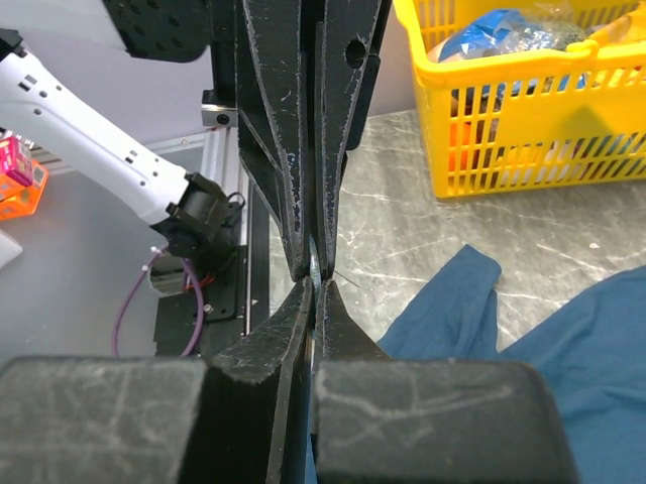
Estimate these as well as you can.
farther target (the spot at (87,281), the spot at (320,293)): The spot at (87,281).
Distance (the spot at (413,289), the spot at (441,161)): 169 mm.
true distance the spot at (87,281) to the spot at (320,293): 606 mm.
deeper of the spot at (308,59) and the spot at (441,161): The spot at (441,161).
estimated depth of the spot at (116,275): 600 mm.
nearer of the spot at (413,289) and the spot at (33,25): The spot at (33,25).
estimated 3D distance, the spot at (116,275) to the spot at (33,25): 408 mm.
